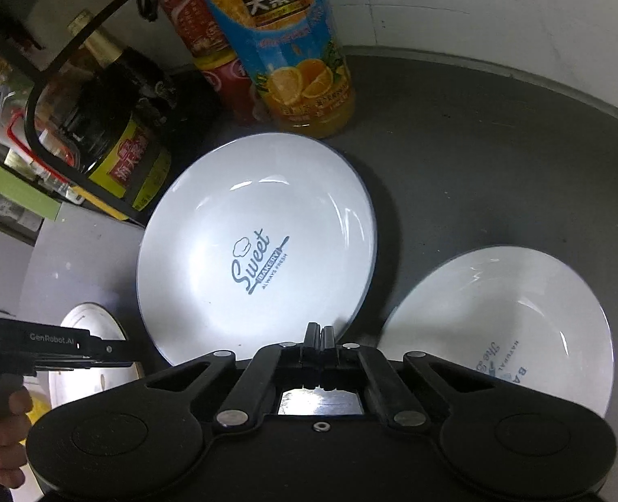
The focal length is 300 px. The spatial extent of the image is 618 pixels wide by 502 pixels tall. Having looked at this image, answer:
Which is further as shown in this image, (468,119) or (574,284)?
(468,119)

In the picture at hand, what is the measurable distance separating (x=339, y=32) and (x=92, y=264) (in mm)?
385

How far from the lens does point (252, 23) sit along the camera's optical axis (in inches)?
5.73

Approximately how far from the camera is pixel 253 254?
0.241m

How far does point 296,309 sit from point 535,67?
284mm

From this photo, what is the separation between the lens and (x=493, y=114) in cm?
22.1

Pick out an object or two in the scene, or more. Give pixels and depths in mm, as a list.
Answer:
- red can (220, 56): 210 mm
- white wall (496, 27): 153 mm
- orange juice bottle (297, 59): 178 mm

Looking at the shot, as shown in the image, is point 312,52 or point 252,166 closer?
point 312,52

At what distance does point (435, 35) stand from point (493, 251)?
0.184m

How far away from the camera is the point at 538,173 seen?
0.197m

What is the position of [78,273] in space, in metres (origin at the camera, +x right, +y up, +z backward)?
(-0.314, -0.029, -0.324)

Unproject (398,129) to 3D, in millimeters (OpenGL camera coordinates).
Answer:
(79, 109, -247)

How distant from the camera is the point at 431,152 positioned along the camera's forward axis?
23.1 centimetres

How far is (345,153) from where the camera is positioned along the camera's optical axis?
0.255 meters

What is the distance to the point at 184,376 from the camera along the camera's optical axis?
7.6 cm

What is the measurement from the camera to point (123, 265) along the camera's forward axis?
0.295 meters

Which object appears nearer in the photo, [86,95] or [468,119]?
[86,95]

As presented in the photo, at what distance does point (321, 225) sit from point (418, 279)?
8.0cm
